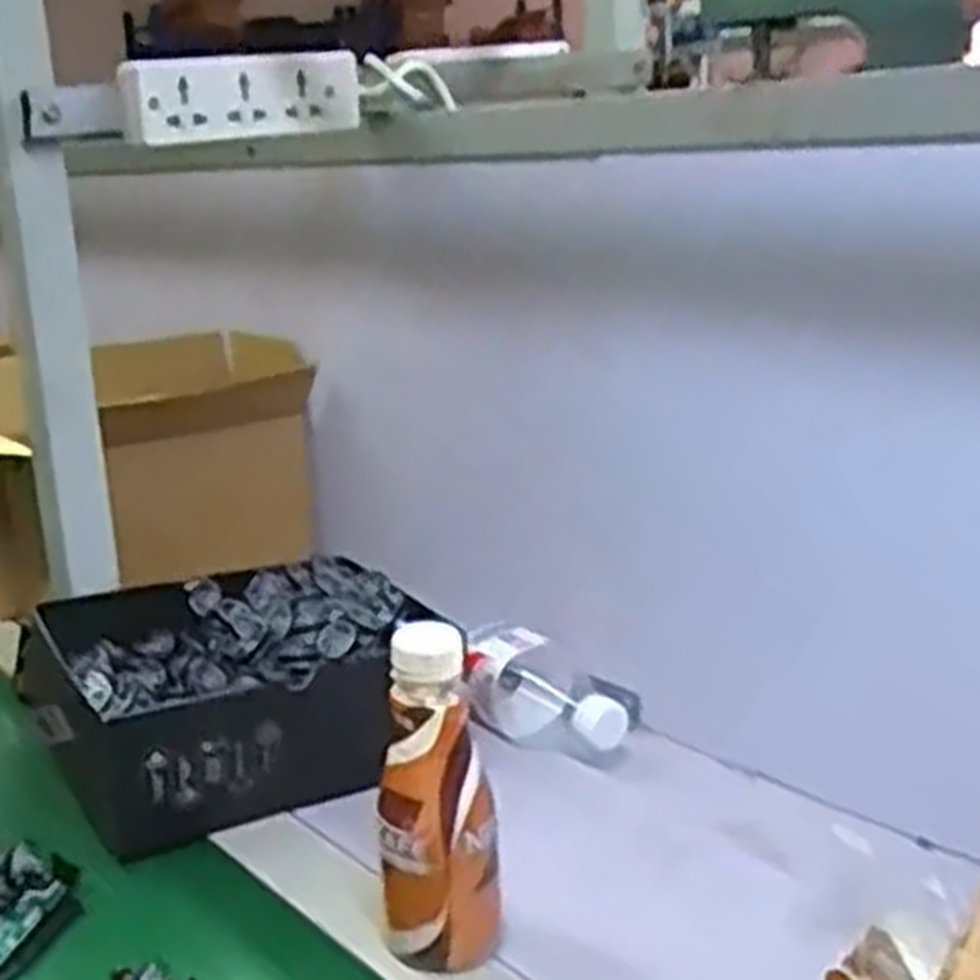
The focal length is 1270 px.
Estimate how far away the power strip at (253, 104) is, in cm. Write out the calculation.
Endpoints: (121, 104), (361, 91)
True span: about 15.8 cm
Span in pixels = sqrt((361 - 121)^2 + (104 - 91)^2) = 240 px
Distance = focal length * true span / span in pixels = 1270 * 15.8 / 240 = 83.6 cm
